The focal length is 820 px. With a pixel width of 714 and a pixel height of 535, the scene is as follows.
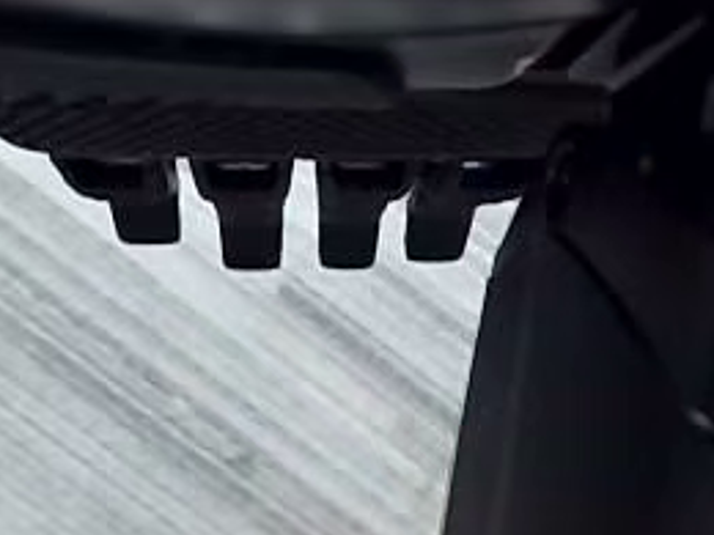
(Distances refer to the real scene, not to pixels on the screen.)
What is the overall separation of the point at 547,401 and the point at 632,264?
0.01 metres

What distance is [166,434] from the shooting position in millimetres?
562

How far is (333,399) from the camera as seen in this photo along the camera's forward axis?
61.3 centimetres

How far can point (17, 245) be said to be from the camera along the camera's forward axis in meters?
0.56

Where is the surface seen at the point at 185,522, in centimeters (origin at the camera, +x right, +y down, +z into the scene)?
(-11.8, 17.5, 55.0)

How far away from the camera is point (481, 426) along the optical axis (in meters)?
0.07

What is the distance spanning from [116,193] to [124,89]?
60mm

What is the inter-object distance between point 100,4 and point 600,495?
46 mm

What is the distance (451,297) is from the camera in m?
0.67

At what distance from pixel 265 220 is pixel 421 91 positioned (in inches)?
2.99

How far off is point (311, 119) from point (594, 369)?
3.2cm

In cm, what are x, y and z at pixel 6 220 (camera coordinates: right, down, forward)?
(-24.4, -3.2, 56.2)

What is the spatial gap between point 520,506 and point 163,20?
42 mm

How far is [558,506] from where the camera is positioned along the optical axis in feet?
0.18

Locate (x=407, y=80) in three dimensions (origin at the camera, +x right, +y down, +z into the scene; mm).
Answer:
(4, -14, 61)

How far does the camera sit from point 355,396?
61.9 cm

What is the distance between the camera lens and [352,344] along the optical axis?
630 millimetres

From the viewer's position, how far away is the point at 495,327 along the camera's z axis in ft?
0.22
